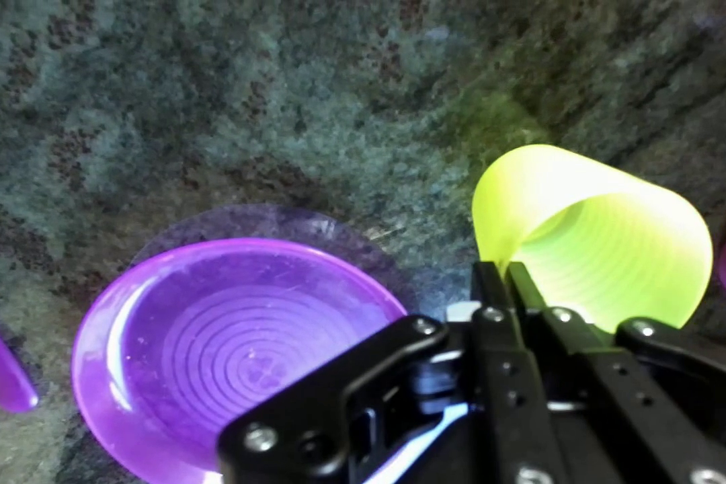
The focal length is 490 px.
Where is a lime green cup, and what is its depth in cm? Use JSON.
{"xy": [612, 263], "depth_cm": 21.1}
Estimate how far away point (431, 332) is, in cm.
11.9
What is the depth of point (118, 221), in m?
0.240
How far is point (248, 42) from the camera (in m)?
0.211
